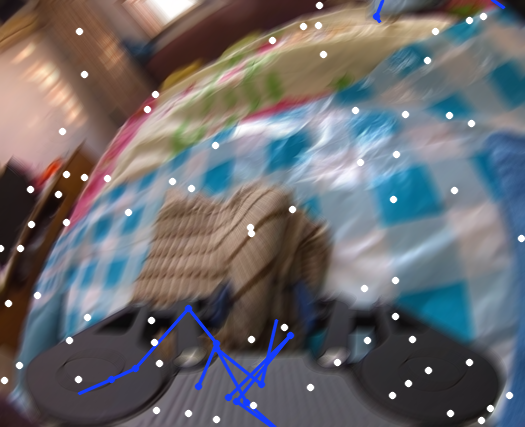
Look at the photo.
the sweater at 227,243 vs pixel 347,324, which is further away The sweater at 227,243.
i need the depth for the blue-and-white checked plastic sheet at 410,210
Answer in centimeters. 17.0 centimetres.
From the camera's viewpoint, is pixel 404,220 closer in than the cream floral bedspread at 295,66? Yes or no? Yes.
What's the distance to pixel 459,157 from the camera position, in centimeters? 16.6 centimetres.
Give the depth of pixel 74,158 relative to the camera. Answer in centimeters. 117.6 centimetres.
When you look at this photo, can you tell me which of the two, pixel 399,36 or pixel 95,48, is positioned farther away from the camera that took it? Pixel 95,48.
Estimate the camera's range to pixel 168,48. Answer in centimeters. 156.4 centimetres.
